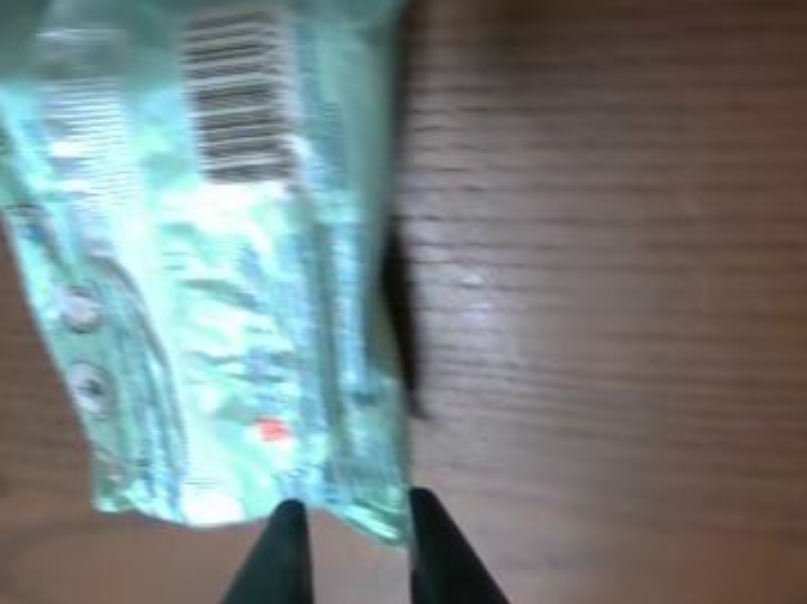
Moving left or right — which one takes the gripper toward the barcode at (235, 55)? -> left
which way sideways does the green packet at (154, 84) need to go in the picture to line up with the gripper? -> right
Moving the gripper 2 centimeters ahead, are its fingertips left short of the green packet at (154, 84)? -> yes
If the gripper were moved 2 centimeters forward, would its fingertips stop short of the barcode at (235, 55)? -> yes
